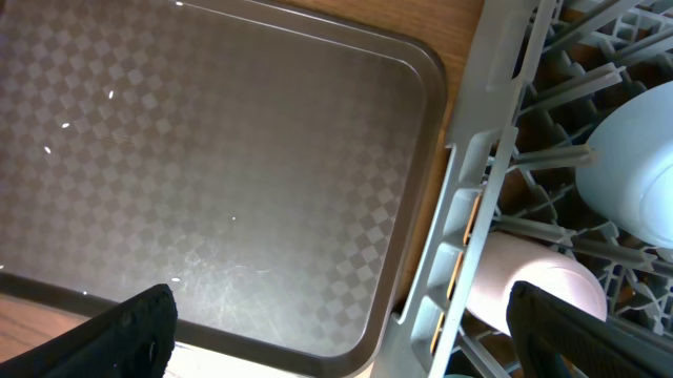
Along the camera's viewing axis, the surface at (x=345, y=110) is 297 millimetres out.
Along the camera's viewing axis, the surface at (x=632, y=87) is 276 millimetres out.
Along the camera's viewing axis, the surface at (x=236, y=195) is 298 millimetres out.
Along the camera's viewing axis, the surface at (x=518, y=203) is 292 millimetres out.
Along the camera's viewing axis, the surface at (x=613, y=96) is 281 millimetres out.
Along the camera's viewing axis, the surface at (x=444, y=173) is 289 millimetres out.
